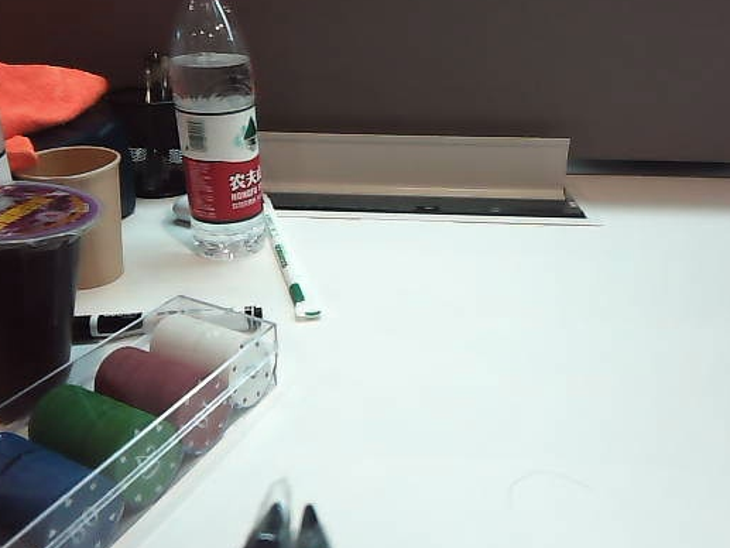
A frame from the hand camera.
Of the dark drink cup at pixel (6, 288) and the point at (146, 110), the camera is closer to the dark drink cup at pixel (6, 288).
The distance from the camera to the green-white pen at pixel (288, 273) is fifty-two centimetres.
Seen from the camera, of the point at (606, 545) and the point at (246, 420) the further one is the point at (246, 420).
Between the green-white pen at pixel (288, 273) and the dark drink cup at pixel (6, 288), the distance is twenty-three centimetres.
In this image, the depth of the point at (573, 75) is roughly seventy centimetres.
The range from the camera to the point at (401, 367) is forty-one centimetres.
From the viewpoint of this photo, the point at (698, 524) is thirty centimetres away.
